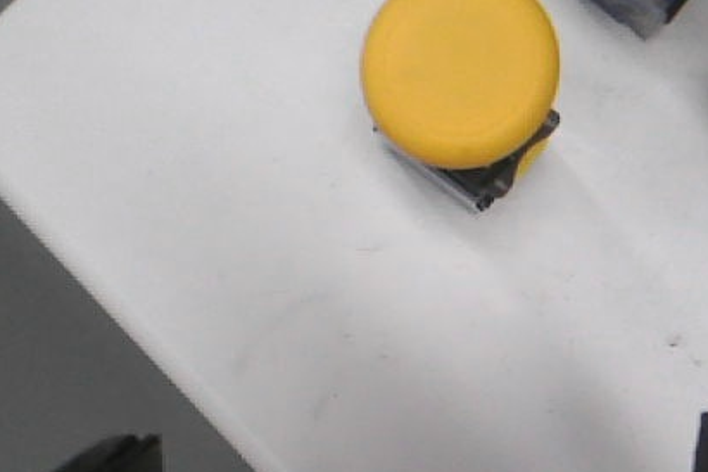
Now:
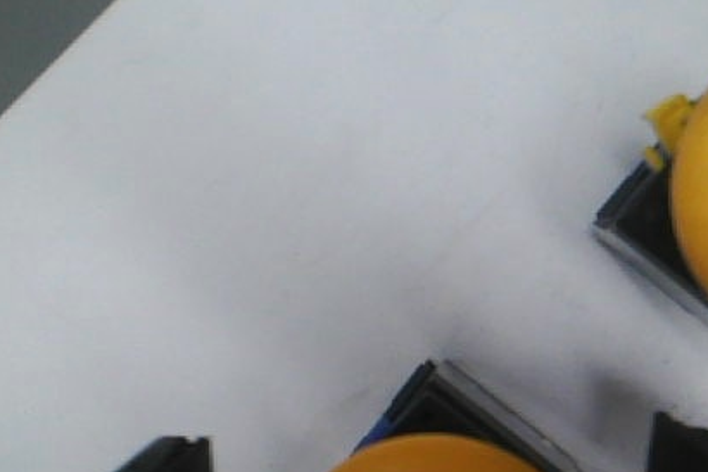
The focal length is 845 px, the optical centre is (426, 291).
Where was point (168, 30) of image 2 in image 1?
out of view
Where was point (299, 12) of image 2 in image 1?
out of view
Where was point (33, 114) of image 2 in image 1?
out of view
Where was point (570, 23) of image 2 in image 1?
out of view
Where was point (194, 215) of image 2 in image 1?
out of view
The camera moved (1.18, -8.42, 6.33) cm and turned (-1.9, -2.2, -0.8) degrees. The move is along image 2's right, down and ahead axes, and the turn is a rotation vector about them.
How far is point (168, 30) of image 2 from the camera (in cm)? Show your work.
Same point in image 1: out of view, so can't triangulate
Depth: about 17.4 cm
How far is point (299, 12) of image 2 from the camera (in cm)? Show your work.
Same point in image 1: out of view, so can't triangulate
Depth: about 17.2 cm
